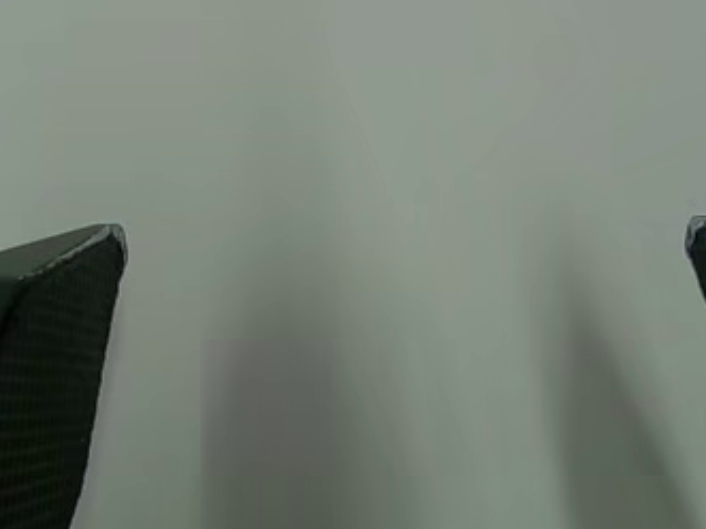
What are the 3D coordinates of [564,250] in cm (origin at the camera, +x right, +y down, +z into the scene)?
(3.3, -0.2, 13.4)

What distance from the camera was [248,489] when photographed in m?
0.117

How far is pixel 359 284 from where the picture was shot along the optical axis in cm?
13.2

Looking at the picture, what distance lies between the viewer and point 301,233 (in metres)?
0.135

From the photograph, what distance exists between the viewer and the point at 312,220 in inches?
5.34

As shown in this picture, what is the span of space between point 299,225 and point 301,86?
0.088ft

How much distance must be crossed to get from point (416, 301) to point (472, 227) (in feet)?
0.052

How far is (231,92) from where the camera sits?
0.471ft

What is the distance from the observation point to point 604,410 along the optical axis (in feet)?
0.409

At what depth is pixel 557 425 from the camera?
0.405ft

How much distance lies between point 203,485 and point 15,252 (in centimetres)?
4.5

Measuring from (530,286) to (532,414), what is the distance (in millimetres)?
20

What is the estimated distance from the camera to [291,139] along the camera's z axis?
0.464 ft

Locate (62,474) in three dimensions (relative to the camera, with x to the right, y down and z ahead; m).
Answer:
(-0.028, 0.020, 0.083)

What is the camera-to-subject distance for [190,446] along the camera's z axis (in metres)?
0.119

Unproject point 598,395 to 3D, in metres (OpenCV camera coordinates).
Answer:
(0.035, 0.019, 0.125)

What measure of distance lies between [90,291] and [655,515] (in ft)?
0.265
